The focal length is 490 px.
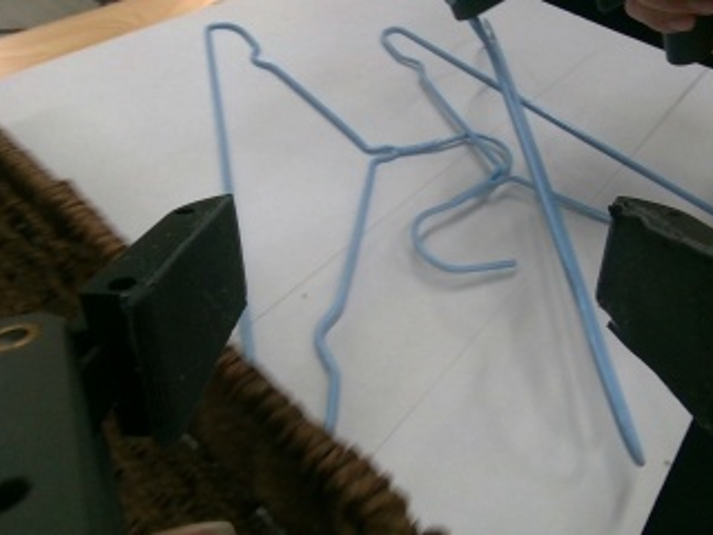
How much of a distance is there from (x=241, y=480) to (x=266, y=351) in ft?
0.24

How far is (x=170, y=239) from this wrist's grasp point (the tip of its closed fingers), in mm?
49

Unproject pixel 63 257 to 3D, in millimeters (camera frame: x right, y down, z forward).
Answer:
(-117, -4, 201)

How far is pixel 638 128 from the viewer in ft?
1.25

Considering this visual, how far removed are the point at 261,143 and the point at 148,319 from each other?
0.29m

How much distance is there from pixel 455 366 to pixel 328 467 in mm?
156

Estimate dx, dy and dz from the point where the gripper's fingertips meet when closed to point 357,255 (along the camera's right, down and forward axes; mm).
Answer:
(-11, -3, 182)

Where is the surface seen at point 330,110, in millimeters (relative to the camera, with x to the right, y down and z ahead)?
(-19, -121, 374)

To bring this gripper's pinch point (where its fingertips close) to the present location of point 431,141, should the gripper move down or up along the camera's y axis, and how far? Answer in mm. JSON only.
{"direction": "up", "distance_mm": 89}

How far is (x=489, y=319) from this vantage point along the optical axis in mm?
265

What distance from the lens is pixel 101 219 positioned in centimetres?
14.7

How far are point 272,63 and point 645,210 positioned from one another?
37.4cm

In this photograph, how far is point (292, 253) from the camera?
28.8 centimetres

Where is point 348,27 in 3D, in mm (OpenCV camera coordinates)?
(-7, -226, 456)

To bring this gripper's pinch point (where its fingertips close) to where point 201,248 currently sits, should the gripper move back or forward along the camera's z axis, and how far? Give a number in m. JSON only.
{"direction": "back", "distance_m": 0.019}

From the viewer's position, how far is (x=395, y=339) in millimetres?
255

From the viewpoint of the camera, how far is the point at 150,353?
7.4 cm

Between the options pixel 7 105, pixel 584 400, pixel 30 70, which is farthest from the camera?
pixel 30 70

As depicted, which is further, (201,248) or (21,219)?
(21,219)

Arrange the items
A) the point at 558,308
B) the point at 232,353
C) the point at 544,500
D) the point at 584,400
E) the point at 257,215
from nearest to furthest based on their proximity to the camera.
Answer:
the point at 232,353 → the point at 544,500 → the point at 584,400 → the point at 558,308 → the point at 257,215

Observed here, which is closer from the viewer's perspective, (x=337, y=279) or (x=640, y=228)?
(x=640, y=228)

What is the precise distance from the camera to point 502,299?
0.898 feet

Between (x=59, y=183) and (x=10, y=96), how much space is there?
27.8 centimetres

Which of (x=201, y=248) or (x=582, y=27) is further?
(x=582, y=27)

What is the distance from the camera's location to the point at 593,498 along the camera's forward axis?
0.686ft

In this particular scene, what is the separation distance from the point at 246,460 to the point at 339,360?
0.309 feet

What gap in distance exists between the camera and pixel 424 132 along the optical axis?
364 millimetres
